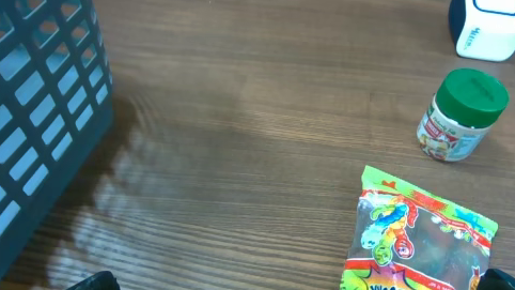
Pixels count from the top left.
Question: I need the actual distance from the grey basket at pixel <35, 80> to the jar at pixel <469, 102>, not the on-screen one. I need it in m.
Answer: Straight line: 0.37 m.

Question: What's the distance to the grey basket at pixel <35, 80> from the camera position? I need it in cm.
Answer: The camera is 25 cm from the grey basket at pixel <35, 80>.

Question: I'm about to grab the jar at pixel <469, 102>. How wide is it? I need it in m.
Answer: About 0.06 m across.

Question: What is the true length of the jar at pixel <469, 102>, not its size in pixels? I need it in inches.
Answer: Around 4 in long.

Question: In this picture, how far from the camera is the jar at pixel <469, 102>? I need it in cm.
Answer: 34 cm from the camera.

